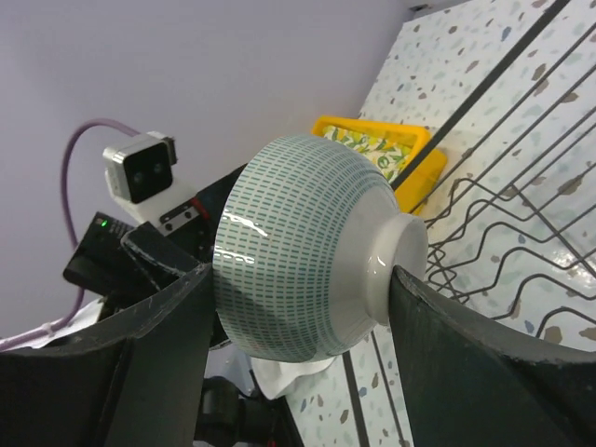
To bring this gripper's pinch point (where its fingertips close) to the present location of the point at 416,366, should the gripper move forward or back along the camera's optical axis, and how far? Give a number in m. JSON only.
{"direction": "back", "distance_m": 0.039}

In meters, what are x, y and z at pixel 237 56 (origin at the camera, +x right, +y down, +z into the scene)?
(-0.127, -0.325, 0.685)

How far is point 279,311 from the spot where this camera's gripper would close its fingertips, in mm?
23

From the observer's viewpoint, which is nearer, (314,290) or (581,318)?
(314,290)

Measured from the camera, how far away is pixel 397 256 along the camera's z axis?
0.136m

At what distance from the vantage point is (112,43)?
61.6cm

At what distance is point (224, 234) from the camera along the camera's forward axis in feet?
0.435

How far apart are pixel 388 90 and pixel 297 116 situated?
0.623ft

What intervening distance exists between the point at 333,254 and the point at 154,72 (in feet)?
2.157

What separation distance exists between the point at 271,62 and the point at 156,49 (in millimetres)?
207

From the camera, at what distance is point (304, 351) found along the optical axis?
5.55 inches

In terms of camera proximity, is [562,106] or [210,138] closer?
[562,106]

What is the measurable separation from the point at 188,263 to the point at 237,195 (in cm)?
12.2

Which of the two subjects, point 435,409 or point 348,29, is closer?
point 435,409

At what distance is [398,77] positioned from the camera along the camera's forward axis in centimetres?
66.9

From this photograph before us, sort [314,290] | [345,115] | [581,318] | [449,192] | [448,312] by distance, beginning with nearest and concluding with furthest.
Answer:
1. [448,312]
2. [314,290]
3. [581,318]
4. [449,192]
5. [345,115]

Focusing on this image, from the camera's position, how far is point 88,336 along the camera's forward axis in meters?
0.078

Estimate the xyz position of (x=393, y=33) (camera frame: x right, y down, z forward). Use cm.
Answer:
(18.5, -41.0, 76.3)

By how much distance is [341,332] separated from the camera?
5.57 inches

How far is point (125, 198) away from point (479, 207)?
36.0 cm

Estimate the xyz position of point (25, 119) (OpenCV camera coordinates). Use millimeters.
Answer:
(-470, -184, 607)

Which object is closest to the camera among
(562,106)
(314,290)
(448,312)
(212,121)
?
(448,312)

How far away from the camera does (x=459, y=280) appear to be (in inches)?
15.76

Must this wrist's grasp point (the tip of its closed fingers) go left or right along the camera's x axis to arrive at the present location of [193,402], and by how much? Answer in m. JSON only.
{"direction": "left", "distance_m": 0.034}

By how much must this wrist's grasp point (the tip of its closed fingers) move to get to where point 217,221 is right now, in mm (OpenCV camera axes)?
(-70, -24, 148)

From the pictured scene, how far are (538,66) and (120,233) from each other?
47.3 cm

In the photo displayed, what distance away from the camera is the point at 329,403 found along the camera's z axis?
20.15 inches
